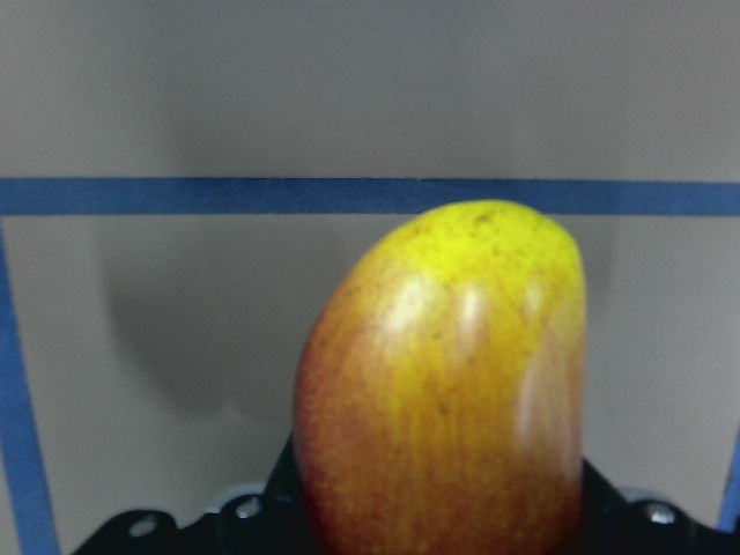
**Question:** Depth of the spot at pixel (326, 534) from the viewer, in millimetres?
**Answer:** 110

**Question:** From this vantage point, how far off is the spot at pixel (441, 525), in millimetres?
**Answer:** 102

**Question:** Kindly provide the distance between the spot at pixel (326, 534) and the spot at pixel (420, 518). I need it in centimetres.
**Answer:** 2.1

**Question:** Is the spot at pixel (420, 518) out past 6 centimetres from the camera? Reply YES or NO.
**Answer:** YES

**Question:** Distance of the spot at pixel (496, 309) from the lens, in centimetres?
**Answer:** 10.3

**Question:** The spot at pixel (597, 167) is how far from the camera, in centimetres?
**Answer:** 14.4

